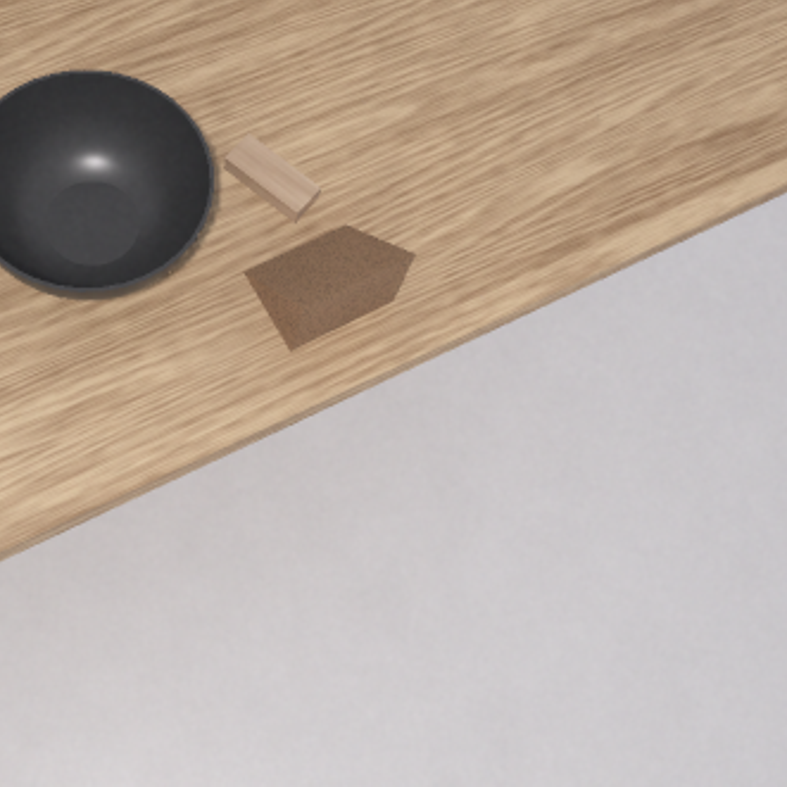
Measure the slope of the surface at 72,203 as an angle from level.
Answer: approx. 0°
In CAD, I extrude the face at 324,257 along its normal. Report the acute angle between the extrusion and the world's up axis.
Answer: approx. 48°
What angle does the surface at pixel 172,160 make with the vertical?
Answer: approx. 33°
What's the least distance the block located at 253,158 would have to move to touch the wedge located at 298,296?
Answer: approx. 1.8 cm
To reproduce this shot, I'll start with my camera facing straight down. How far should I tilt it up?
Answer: approx. 22°
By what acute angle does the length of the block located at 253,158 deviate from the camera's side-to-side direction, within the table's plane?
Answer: approx. 37°
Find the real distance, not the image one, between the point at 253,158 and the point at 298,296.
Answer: approx. 14.6 cm
